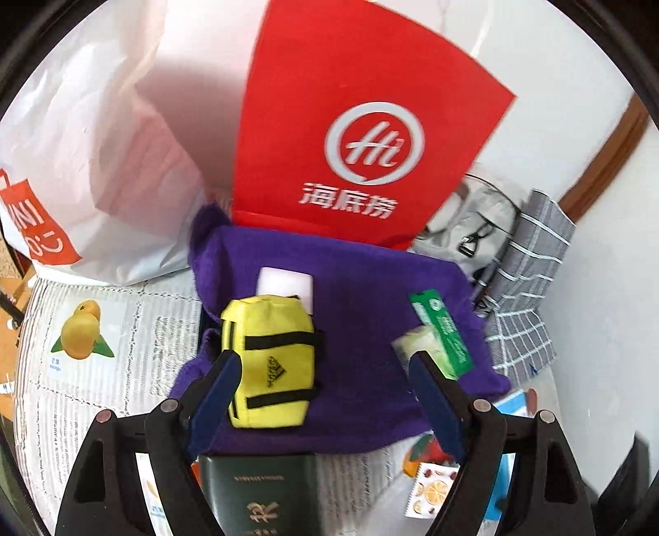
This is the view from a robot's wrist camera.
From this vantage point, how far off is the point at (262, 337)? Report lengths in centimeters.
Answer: approx. 17.6 cm
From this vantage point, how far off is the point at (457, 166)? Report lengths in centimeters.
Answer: approx. 20.9 cm
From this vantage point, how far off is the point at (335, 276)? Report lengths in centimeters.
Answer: approx. 29.0 cm
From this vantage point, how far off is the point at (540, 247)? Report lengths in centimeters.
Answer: approx. 25.6 cm
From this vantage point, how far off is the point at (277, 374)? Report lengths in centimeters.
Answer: approx. 18.6 cm
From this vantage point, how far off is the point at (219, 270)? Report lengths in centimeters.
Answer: approx. 22.4 cm
